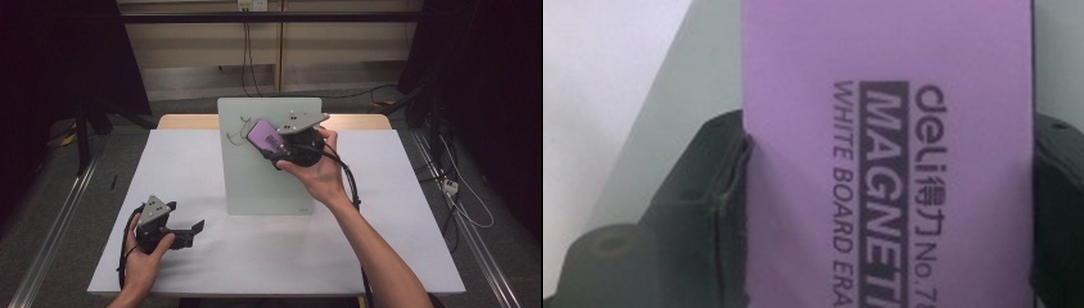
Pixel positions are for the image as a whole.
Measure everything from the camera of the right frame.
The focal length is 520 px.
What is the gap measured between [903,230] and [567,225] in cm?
26.2

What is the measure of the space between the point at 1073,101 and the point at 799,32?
70 mm

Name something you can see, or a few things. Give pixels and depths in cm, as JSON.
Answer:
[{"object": "eraser", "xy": [884, 105], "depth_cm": 8.6}]

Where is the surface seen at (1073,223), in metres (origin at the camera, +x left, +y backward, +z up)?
(-0.038, -0.075, -0.010)

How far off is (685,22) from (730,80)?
33mm

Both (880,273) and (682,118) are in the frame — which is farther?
(682,118)

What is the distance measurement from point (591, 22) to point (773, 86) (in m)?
0.361

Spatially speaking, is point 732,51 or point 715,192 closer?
point 715,192

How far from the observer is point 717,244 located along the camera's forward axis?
73 mm

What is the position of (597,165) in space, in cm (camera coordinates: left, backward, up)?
(13.3, -32.6, -0.7)

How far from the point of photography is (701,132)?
94 millimetres

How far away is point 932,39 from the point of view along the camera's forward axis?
0.276 ft

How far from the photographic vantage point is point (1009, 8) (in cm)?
8.1

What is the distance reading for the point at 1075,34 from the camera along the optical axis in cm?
11.5

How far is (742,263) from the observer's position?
8.7cm

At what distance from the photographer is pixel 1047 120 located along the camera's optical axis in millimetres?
93

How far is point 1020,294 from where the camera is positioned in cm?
8.5

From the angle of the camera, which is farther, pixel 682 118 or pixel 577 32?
pixel 577 32
